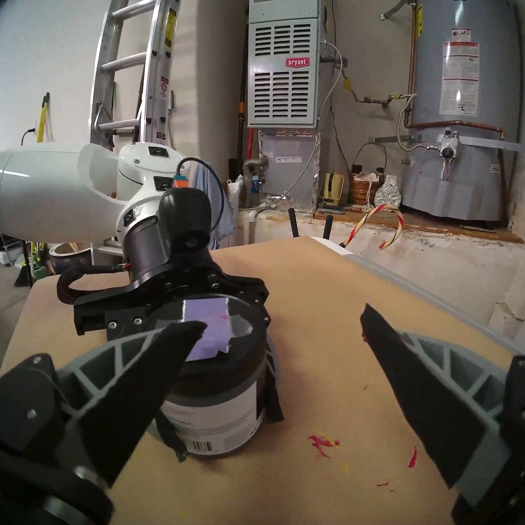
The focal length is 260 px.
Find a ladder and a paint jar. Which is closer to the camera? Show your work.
Ladder: pixel (156, 59), depth: about 97.8 cm
Paint jar: pixel (215, 403), depth: about 12.0 cm
Depths: 12.0 < 97.8
Closer: paint jar
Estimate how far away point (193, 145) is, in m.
1.376
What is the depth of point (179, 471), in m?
0.134
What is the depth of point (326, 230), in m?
1.116
